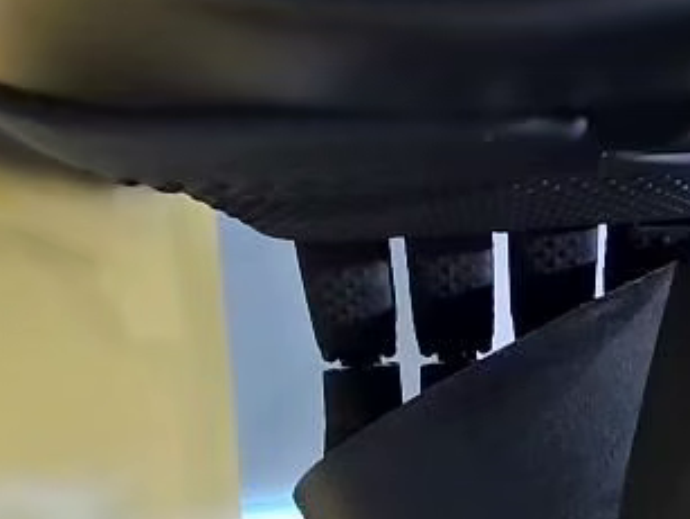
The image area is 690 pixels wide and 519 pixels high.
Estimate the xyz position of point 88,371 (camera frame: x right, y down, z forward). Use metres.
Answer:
(-0.035, 0.016, 0.105)

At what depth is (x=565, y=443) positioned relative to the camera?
10.4 centimetres

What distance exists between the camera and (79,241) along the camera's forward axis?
0.10 meters

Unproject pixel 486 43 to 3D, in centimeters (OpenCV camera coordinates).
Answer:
(1.2, -1.8, 5.7)

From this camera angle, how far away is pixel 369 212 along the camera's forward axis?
100 millimetres

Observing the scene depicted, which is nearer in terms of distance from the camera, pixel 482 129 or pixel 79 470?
pixel 482 129

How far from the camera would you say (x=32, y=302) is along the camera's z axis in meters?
0.10

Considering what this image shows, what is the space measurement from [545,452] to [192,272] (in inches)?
2.71

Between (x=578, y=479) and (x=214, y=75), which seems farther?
(x=578, y=479)

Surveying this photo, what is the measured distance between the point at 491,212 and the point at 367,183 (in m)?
0.02

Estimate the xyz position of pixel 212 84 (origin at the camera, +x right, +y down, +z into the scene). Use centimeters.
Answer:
(-1.1, -1.5, 6.4)

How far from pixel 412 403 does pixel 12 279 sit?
0.200 ft

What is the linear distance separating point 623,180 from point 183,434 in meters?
0.08

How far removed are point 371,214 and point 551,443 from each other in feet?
0.15

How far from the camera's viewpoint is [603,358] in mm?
102

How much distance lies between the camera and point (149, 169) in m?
0.08

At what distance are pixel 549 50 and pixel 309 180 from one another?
0.118 feet

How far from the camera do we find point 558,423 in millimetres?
104

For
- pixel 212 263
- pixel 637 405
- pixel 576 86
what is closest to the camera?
pixel 576 86

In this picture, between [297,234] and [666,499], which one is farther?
[297,234]

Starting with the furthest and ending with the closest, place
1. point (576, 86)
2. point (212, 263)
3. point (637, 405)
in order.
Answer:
point (212, 263), point (637, 405), point (576, 86)

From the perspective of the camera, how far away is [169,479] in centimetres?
11.6

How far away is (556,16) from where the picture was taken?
0.05 m
